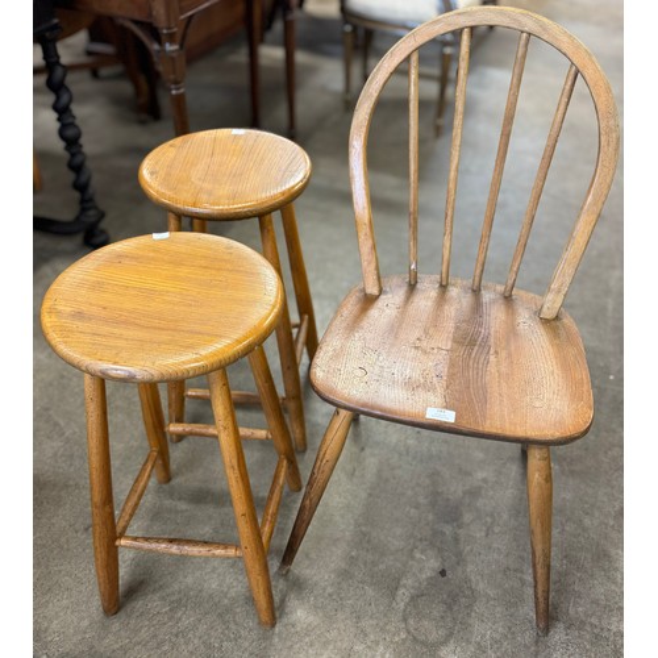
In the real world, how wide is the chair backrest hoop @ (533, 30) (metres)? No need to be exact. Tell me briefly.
The real-world width of the chair backrest hoop @ (533, 30) is close to 0.39 metres.
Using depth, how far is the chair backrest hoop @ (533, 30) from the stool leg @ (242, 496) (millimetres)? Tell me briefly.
The 3D distance between the chair backrest hoop @ (533, 30) and the stool leg @ (242, 496) comes to 785 millimetres.
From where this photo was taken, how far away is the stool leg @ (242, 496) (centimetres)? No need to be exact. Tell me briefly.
The distance between the lens and the stool leg @ (242, 496) is 150 centimetres.
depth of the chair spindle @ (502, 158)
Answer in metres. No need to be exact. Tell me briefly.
The camera is separated from the chair spindle @ (502, 158) by 1.60 metres.
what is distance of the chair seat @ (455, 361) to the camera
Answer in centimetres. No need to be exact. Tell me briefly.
The depth of the chair seat @ (455, 361) is 154 centimetres.
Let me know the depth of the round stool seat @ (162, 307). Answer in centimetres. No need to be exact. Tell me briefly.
Along the camera's viewing axis, the round stool seat @ (162, 307) is 143 centimetres out.
